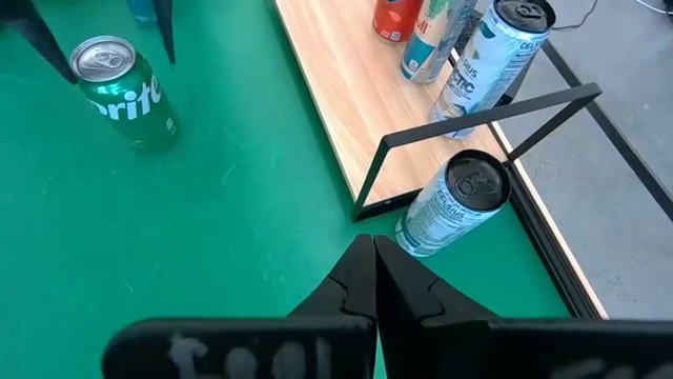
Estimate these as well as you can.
Based on the photo, the length of the green can near (120, 87) is estimated at 5 inches.
